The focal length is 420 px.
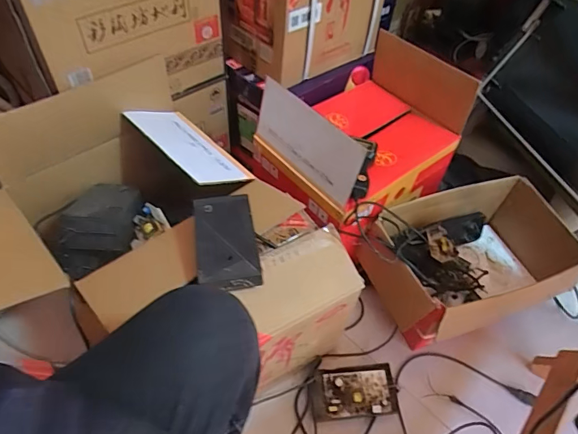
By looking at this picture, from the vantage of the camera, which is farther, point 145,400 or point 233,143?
point 233,143

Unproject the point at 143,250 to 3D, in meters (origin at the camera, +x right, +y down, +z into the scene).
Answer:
(-0.244, 0.056, 0.709)

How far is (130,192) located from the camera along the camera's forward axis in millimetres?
893

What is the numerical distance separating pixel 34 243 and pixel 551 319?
1.122 meters

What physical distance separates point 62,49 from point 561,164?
125.3 centimetres

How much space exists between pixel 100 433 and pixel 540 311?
1.064m

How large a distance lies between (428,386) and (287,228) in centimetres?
45.1

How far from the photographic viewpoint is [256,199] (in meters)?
0.774

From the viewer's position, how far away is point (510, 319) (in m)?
1.060

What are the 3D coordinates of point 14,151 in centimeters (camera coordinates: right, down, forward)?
(-47.9, -11.4, 73.7)

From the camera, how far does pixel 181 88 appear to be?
3.053ft

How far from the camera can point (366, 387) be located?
2.753ft

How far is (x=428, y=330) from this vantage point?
2.773ft

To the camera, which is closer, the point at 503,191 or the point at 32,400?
the point at 32,400

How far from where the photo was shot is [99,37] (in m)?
0.731

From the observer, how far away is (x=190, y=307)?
1.236 ft

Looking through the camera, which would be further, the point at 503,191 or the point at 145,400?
the point at 503,191

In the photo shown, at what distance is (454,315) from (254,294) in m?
0.396

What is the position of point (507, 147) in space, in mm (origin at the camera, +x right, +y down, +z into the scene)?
(659, -211, 1274)

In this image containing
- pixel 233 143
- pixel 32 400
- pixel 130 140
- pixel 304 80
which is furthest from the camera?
pixel 233 143

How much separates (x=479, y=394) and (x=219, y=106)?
0.856 meters

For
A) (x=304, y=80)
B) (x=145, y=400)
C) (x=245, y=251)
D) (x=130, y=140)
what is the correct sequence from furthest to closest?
(x=304, y=80) > (x=130, y=140) > (x=245, y=251) > (x=145, y=400)

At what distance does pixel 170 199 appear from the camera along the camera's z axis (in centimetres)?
98.8
